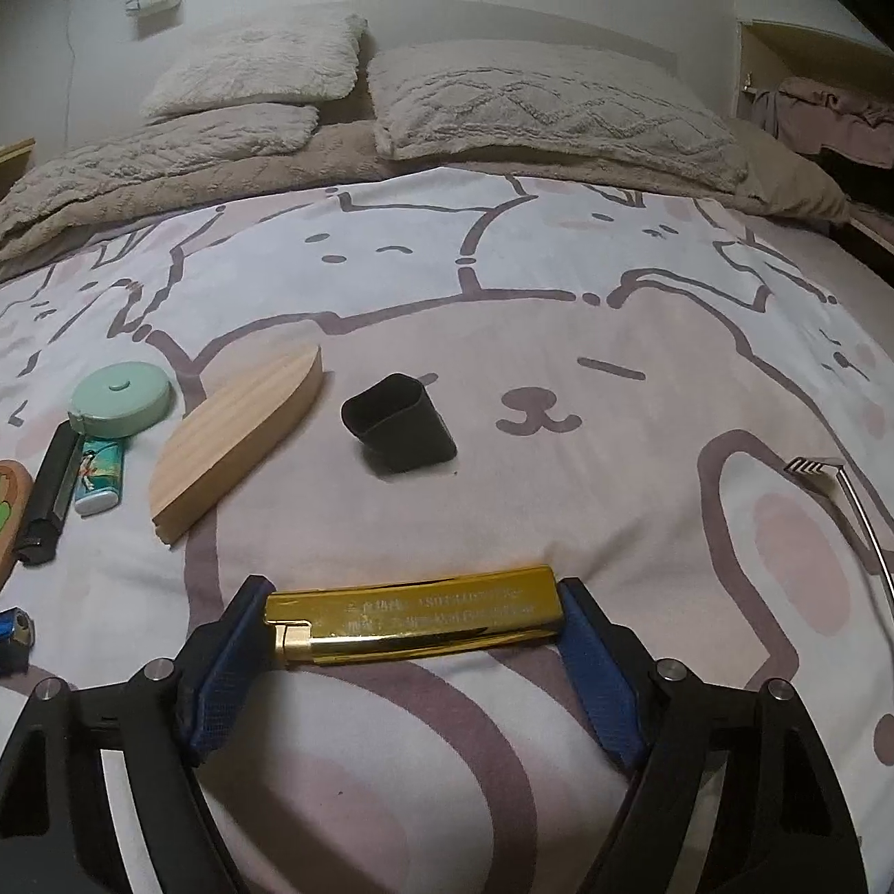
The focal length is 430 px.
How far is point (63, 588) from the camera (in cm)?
10.8
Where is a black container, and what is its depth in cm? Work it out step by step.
Pixel: (401, 434)
Edges: (373, 385), (418, 468)
Size in pixels = sqrt((418 - 373)^2 + (468 - 385)^2) = 94 px
Real size ≈ 3.1 cm
Distance from the camera = focal length * real size / size in pixels = 430 * 3.1 / 94 = 14.2 cm
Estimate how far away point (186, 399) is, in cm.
17.0
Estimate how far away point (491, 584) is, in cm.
10.5
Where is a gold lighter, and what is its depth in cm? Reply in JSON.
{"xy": [415, 613], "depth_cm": 10.0}
